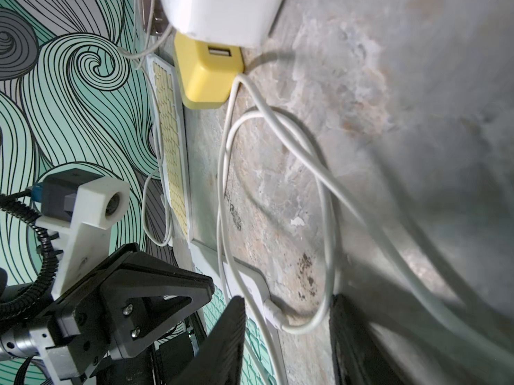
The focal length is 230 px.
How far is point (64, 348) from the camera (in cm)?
16.3
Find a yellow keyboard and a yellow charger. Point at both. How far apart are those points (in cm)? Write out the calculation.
Yellow keyboard: at (165, 83), depth ~ 28.2 cm
Yellow charger: at (209, 64), depth ~ 12.0 cm
Gap across the image ~ 11.7 cm
Depth gap = 28.2 - 12.0 = 16.2 cm
Distance = sqrt(gap across the image**2 + depth gap**2) = sqrt(11.7**2 + 16.2**2) = 20.0 cm
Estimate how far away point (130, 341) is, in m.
0.193
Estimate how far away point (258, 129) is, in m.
0.127
